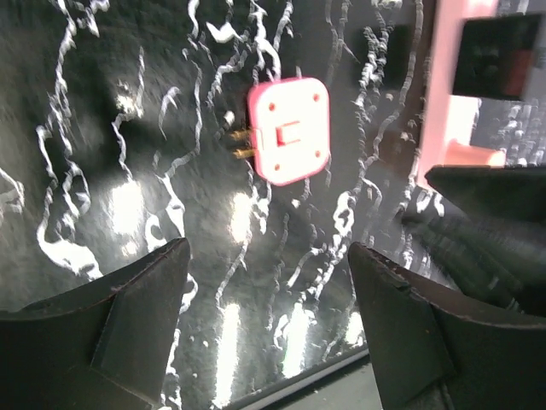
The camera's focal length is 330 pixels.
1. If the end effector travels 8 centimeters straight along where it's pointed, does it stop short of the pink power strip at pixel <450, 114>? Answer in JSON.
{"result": true}
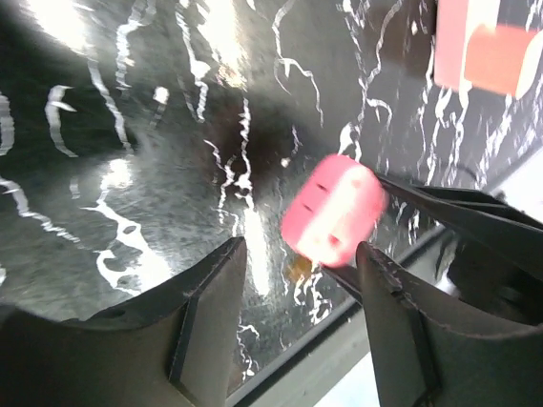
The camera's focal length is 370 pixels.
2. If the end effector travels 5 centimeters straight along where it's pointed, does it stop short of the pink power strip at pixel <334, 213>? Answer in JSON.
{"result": false}
